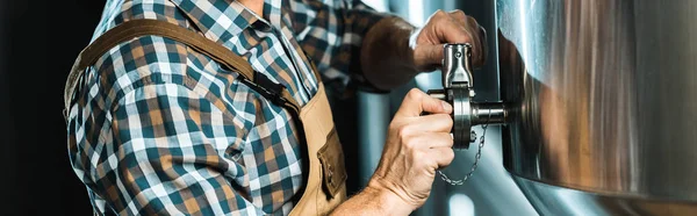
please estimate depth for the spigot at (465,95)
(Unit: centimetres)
154.1 centimetres
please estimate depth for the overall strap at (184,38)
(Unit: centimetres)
154.8 centimetres
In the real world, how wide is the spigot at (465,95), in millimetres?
83 millimetres
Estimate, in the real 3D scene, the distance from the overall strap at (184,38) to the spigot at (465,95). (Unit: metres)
0.321 metres
